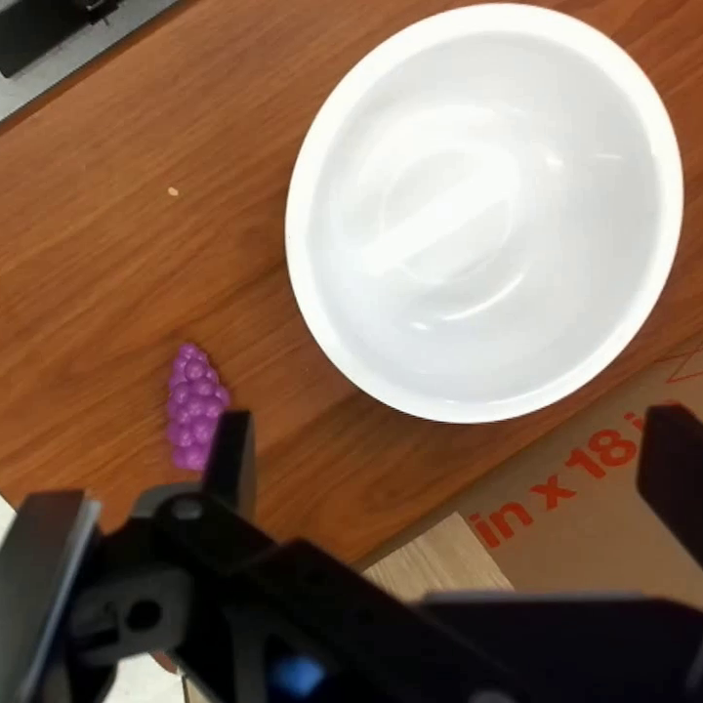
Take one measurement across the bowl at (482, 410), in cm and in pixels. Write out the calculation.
True size ≈ 20.4 cm
Edges: (286, 214), (682, 214)
Size in pixels = 682 - 286 = 396 px
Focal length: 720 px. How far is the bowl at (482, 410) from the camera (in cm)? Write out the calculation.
Depth = focal length · true size / size in pixels = 720 · 20.4 / 396 = 37.1 cm
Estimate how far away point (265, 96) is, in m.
0.381
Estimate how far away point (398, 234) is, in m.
0.417
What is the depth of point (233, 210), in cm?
39.7
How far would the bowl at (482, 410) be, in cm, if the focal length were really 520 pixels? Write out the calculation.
Depth = focal length · true size / size in pixels = 520 · 20.4 / 396 = 26.8 cm
